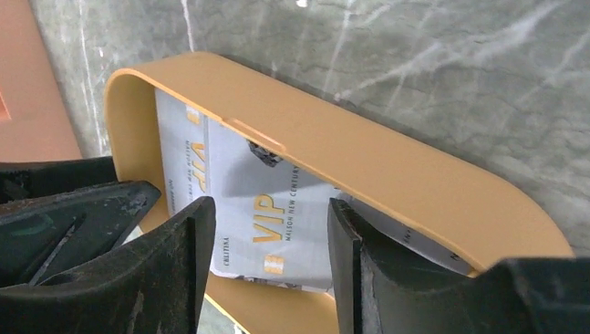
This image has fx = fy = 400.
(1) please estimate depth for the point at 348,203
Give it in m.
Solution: approximately 0.143 metres
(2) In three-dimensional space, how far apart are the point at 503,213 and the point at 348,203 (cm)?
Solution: approximately 5.3 centimetres
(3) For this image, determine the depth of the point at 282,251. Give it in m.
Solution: approximately 0.173 metres
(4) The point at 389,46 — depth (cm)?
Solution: approximately 12.3 centimetres
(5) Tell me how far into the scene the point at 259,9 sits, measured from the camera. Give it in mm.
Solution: approximately 151 millimetres
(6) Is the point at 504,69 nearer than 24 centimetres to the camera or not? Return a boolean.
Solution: true
